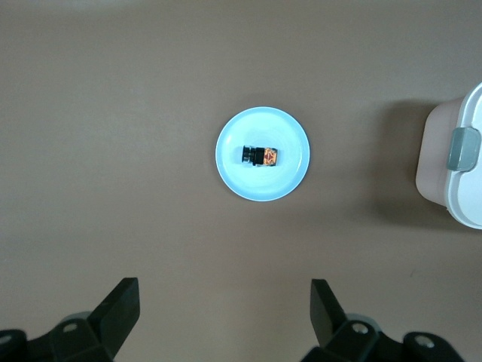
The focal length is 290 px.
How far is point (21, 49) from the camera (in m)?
0.580
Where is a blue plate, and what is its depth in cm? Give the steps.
Pixel: (260, 126)
Endpoints: (215, 154), (309, 154)
Apparent size = 309 - 215 = 94 px
True size ≈ 18.6 cm
Distance = focal length × true size / apparent size = 290 × 18.6 / 94 = 57.4 cm
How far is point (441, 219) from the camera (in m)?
0.607
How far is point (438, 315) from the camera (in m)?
0.634
